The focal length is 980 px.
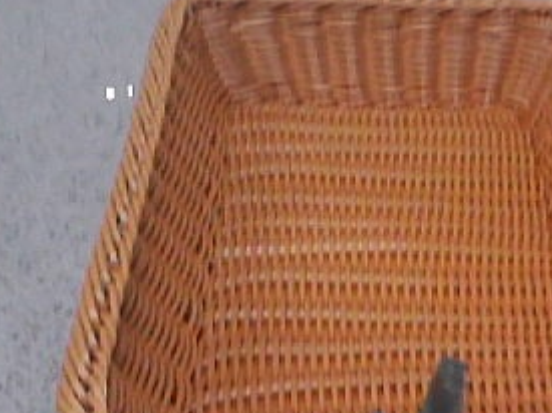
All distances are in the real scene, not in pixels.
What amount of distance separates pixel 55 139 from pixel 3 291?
124 millimetres

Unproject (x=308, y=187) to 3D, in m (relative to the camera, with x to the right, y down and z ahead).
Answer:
(0.016, -0.010, 0.506)

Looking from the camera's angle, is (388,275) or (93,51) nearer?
(388,275)

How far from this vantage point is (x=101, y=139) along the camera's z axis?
0.561 meters

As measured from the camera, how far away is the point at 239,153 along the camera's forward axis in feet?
1.743

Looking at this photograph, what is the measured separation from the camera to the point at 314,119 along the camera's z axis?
0.559m

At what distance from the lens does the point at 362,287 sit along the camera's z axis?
0.442 meters

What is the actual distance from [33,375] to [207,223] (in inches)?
4.12

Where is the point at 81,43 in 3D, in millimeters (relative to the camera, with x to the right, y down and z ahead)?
(-119, -101, 649)

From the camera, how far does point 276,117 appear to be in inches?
22.08

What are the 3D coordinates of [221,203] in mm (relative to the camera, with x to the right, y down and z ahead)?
(-26, -1, 496)

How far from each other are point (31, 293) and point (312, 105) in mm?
196

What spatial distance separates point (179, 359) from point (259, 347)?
35 millimetres

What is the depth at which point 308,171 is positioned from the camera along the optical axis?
51.8 cm

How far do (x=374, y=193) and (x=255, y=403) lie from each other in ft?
0.496

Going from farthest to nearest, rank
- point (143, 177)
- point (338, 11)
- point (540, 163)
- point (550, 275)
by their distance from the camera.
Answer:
point (338, 11)
point (540, 163)
point (550, 275)
point (143, 177)

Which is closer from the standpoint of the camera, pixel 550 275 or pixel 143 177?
pixel 143 177

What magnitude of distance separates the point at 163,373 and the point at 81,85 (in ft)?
0.898

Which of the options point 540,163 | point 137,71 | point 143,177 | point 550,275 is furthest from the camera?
point 137,71

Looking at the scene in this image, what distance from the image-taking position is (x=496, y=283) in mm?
443

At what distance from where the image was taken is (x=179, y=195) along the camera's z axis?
1.500ft

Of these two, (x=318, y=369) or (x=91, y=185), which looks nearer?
(x=318, y=369)

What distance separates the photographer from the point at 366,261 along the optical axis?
45.5cm
